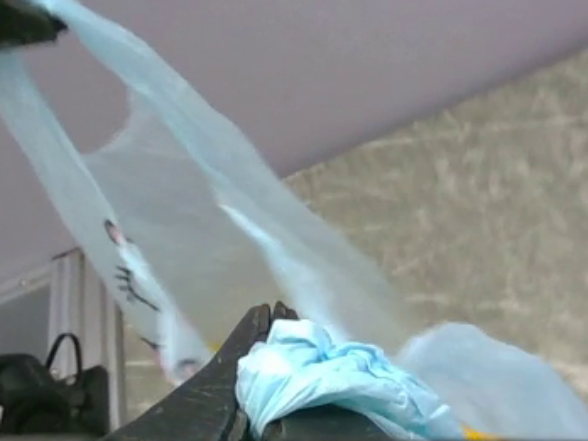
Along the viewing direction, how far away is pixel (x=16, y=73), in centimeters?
Roughly 32.2 centimeters.

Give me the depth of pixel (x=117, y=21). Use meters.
Roughly 0.652 meters.

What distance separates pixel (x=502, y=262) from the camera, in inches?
Roughly 25.0 inches.

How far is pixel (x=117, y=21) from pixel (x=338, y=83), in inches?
Roughly 9.8 inches.

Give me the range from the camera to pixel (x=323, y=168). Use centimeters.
Roughly 79.9 centimeters.

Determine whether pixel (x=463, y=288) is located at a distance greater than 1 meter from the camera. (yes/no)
No.

